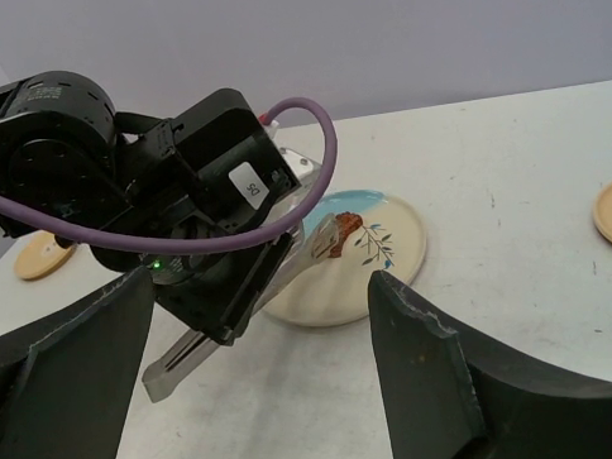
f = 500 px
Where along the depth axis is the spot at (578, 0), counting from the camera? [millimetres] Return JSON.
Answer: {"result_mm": 612}
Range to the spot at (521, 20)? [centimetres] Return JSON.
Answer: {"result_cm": 64.7}
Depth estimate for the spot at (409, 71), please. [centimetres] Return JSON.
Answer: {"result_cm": 73.8}
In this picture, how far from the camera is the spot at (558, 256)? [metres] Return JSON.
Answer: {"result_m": 0.479}
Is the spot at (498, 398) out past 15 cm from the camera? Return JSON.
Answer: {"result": false}
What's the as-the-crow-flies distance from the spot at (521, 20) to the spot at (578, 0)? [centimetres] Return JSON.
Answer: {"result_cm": 6.4}
